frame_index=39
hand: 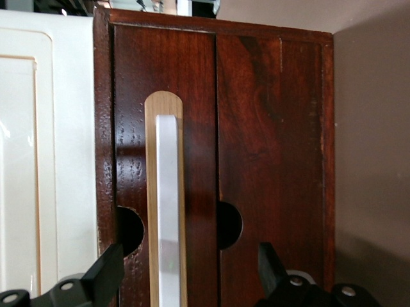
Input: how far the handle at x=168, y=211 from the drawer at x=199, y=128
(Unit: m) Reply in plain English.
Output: The direct distance between the handle at x=168, y=211 and the drawer at x=199, y=128 works out to 0.071 meters.
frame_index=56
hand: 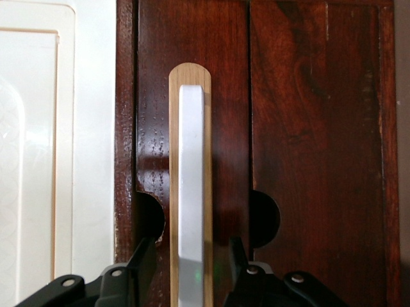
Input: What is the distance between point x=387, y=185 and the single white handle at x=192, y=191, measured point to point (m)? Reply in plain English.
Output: Measured point to point, point x=387, y=185 and the single white handle at x=192, y=191 are 0.144 meters apart.
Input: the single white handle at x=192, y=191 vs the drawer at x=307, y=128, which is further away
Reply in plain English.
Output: In this photo, of the single white handle at x=192, y=191 and the drawer at x=307, y=128, the more distant one is the drawer.
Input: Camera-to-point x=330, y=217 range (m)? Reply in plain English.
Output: In camera coordinates, point x=330, y=217 has a depth of 0.176 meters.
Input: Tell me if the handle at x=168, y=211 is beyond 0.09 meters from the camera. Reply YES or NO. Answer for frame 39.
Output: YES
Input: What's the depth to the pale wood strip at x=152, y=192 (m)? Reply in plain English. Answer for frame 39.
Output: From where the picture was taken, the pale wood strip at x=152, y=192 is about 0.189 meters away.
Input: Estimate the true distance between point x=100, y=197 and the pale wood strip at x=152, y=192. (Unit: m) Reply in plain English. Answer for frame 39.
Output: In the real scene, point x=100, y=197 and the pale wood strip at x=152, y=192 are separated by 0.039 meters, point to point.
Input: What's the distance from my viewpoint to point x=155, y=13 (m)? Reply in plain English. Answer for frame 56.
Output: The scene depth at point x=155, y=13 is 0.170 meters.
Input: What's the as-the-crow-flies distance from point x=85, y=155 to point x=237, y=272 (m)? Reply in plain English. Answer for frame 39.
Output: Point x=85, y=155 and point x=237, y=272 sit about 0.154 meters from each other.
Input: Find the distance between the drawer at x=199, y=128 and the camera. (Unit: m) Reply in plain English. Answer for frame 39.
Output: By my estimate, the drawer at x=199, y=128 is 0.198 meters from the camera.
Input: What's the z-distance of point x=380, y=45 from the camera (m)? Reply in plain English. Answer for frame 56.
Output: The photo places point x=380, y=45 at a depth of 0.178 meters.
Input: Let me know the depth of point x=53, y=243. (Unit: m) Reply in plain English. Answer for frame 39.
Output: Looking through the camera, point x=53, y=243 is about 0.184 meters away.
